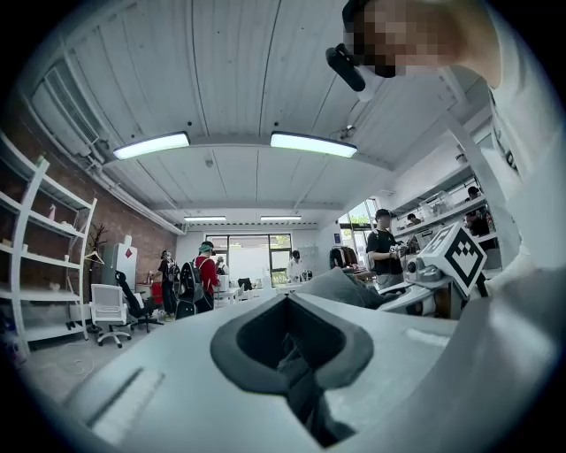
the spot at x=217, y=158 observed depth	1.99 m
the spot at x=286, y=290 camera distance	2.39 m
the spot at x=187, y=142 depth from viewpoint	1.21 m
